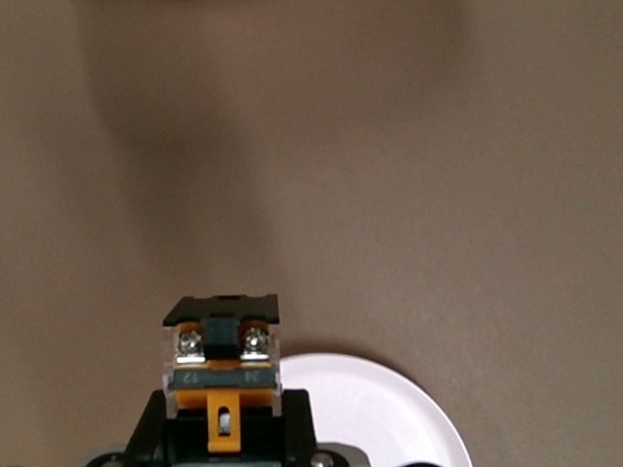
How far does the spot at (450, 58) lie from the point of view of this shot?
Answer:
approx. 0.361 meters
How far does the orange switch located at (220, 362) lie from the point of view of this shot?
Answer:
approx. 0.133 meters
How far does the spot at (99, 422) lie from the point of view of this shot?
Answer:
approx. 0.355 meters
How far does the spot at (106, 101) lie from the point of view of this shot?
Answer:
approx. 0.357 meters
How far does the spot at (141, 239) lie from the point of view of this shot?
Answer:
approx. 0.357 meters
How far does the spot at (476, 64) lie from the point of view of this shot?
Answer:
approx. 0.361 meters
